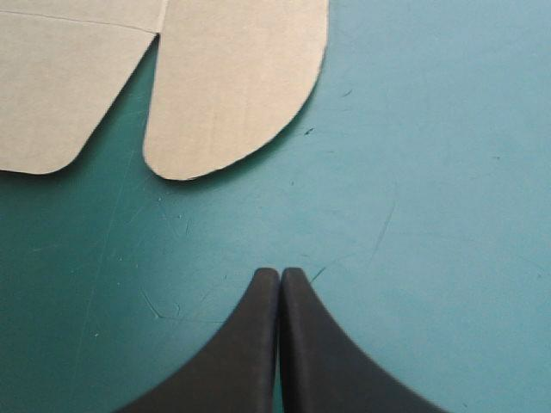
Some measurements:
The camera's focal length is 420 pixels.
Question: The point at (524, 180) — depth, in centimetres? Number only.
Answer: 21.9

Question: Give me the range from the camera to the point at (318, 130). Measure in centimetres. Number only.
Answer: 22.7

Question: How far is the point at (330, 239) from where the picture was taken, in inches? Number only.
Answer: 8.2

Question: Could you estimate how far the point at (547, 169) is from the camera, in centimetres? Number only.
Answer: 22.0

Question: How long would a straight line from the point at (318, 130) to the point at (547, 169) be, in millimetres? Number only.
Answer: 118

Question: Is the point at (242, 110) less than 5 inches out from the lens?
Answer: No

